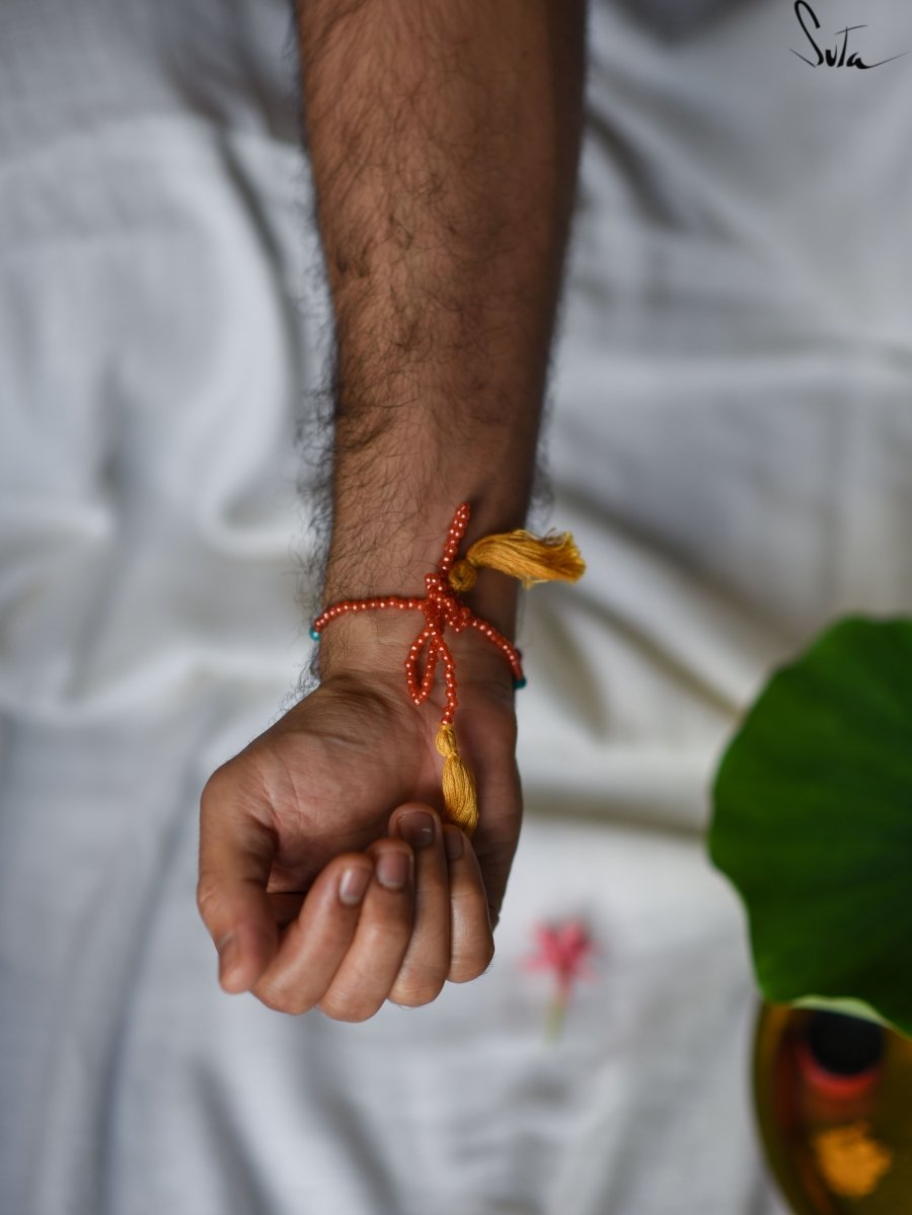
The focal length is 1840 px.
Prompt: camera to the yellow tassel at <521, 559> distance pls
Use meters.
Response: Approximately 0.556 metres.

Prompt: Would you mind estimating how wide the rakhi bracelet at <461, 619> is? Use meters.
Response: Probably around 0.055 metres.

Prompt: I need the width of the pink flower. Use meters.
Response: I'd put it at 0.024 metres.

Prompt: How far away does the pink flower sit from the point where this was shot? Use meters.
Response: It's 0.688 metres away.

Prompt: For my lab report, what is the width of the yellow tassel at <521, 559>? Use meters.
Response: Around 0.017 metres across.

